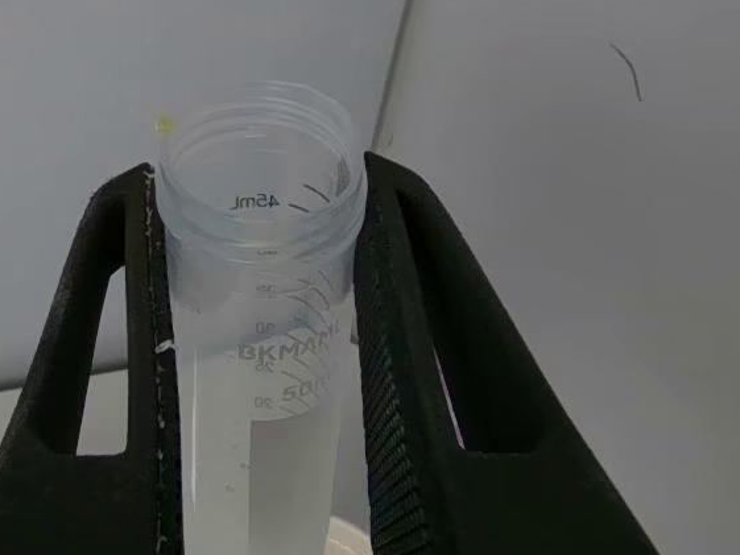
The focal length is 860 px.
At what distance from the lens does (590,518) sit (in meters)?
0.10

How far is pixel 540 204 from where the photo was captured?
1.014ft

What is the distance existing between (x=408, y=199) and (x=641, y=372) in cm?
14.9

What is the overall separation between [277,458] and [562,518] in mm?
84

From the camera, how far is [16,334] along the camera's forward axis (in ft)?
1.32

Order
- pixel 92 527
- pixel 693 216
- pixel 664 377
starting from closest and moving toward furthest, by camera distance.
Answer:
1. pixel 92 527
2. pixel 693 216
3. pixel 664 377

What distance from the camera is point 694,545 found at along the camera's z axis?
0.28 metres

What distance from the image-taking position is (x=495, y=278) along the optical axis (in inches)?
13.60

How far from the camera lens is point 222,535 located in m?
0.19

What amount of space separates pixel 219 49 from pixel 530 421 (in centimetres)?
24.9

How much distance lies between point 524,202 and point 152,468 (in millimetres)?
232

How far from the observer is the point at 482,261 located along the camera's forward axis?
13.80 inches

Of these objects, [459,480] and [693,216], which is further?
[693,216]

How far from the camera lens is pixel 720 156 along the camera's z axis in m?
0.24

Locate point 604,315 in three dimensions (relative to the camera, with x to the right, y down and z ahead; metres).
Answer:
(0.071, 0.011, 0.291)

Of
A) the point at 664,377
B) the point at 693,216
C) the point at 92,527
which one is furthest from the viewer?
the point at 664,377

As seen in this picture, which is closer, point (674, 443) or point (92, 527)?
point (92, 527)

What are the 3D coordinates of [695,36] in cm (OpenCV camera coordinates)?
(8.0, -6.1, 23.4)

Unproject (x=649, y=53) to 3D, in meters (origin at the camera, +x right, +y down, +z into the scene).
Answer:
(0.074, -0.061, 0.250)

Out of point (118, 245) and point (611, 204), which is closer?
point (118, 245)

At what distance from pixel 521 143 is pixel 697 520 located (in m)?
0.13

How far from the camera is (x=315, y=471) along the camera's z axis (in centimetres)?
18.8

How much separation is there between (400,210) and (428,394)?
0.05 m
